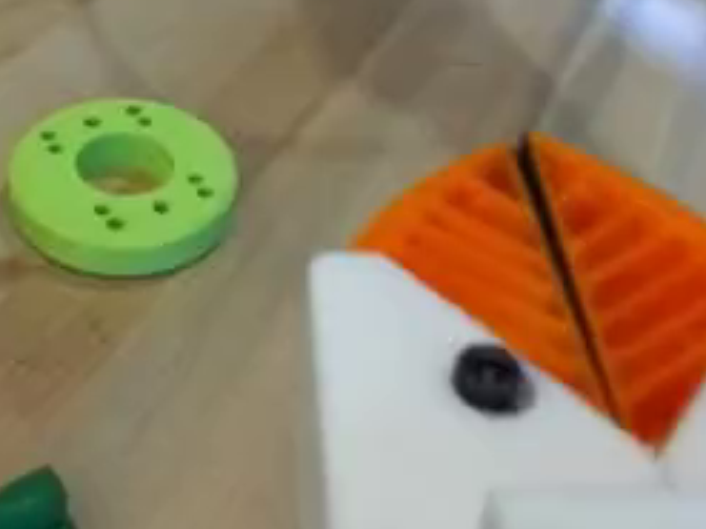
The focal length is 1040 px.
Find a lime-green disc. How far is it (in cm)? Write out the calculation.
Position in the image: (124, 181)
Endpoints: (10, 188), (235, 188)
Size in pixels = 235 − 10 = 225 px
Physical size ≈ 8.5 cm
Distance = focal length × physical size ÷ size in pixels = 1040 × 8.5 ÷ 225 = 39.3 cm
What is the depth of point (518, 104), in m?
0.498
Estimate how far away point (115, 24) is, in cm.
51.8
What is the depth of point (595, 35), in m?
0.557
